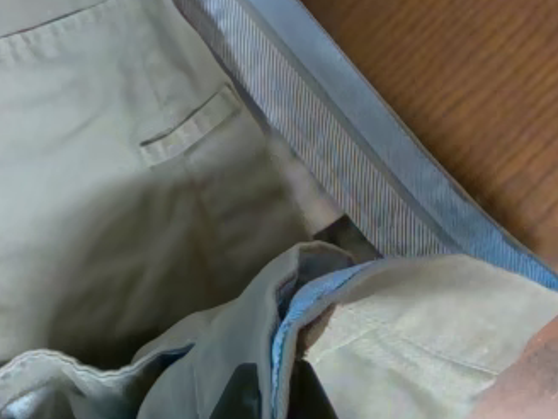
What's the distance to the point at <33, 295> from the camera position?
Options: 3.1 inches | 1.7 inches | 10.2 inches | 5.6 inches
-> 10.2 inches
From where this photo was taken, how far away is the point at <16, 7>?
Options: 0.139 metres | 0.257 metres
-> 0.257 metres
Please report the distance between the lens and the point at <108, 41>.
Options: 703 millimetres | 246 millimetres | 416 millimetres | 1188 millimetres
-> 246 millimetres
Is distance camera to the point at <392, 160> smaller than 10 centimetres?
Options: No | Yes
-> No
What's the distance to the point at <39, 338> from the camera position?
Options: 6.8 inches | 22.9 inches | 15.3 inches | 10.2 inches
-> 10.2 inches
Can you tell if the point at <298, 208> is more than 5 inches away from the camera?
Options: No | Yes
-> Yes
